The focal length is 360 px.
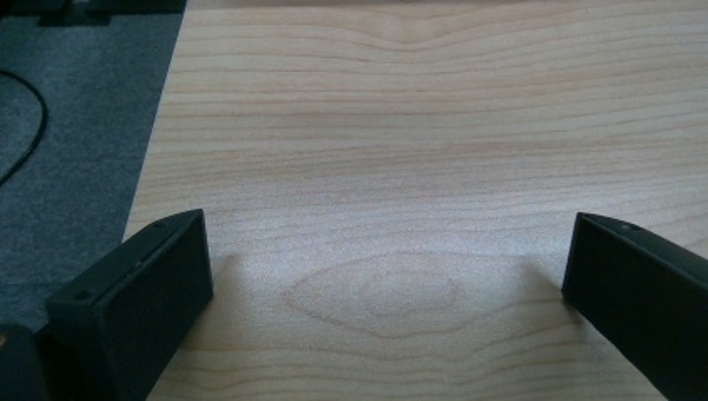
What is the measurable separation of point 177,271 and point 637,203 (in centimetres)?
12.6

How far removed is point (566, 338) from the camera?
9.0cm

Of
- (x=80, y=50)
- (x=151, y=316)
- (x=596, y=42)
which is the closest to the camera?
(x=151, y=316)

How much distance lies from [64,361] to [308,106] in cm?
9.4

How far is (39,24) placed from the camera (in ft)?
3.582

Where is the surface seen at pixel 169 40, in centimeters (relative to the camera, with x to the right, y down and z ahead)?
(-54.2, -46.9, 105.6)

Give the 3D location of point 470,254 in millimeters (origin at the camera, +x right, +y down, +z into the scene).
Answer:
(32, 15, 100)

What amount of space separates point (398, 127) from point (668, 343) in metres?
0.086

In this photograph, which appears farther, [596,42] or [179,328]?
[596,42]

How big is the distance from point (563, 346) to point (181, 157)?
0.120 m

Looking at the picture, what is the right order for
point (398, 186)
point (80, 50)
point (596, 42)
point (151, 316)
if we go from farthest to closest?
point (80, 50), point (596, 42), point (398, 186), point (151, 316)

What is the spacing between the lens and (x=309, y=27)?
0.466 ft

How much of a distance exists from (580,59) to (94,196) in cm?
97.5

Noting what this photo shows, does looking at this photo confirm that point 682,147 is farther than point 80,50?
No

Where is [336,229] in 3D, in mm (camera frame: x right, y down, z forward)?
(-5, 8, 104)

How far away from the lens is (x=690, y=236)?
0.339 feet

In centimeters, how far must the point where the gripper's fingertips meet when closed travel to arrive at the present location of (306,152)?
3.4

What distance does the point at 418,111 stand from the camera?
0.405 feet

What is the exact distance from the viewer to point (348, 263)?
0.099m

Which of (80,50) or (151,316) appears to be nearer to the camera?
(151,316)

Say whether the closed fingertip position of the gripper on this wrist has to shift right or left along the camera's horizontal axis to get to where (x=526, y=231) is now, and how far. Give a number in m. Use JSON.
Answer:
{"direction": "right", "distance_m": 0.040}

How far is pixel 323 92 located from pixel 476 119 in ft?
0.175

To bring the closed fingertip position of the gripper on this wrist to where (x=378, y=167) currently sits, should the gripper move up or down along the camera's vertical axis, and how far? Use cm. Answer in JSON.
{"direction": "up", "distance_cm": 1.8}

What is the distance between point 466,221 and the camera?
10.5 cm

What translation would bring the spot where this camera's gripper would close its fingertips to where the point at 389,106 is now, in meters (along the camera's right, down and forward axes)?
(0.003, -0.040, 0.011)

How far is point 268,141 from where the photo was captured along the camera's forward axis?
117 mm

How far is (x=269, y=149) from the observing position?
11.6 cm
